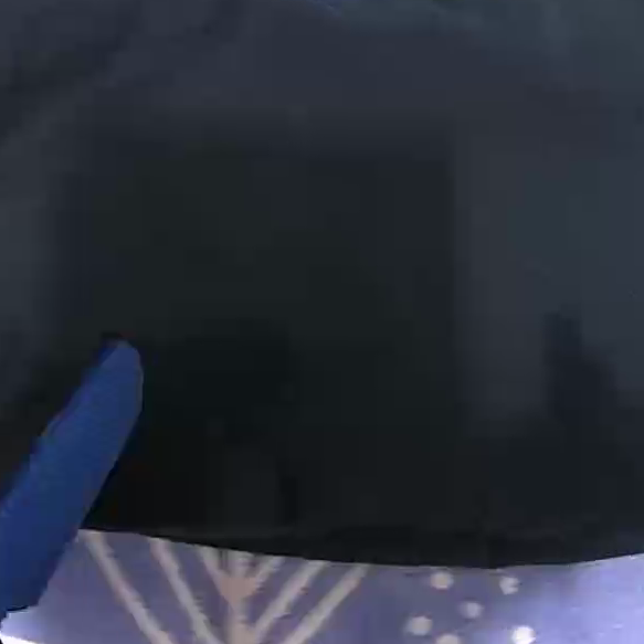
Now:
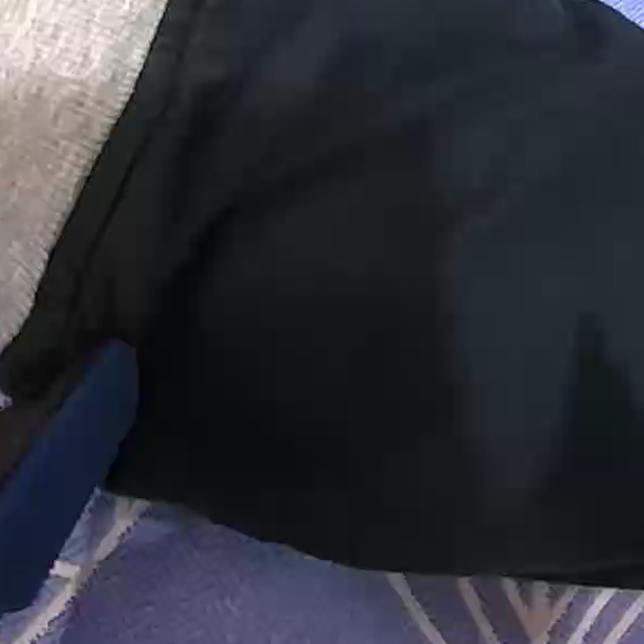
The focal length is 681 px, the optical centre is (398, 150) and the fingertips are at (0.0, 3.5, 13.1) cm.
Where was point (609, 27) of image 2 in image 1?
[253, 1]
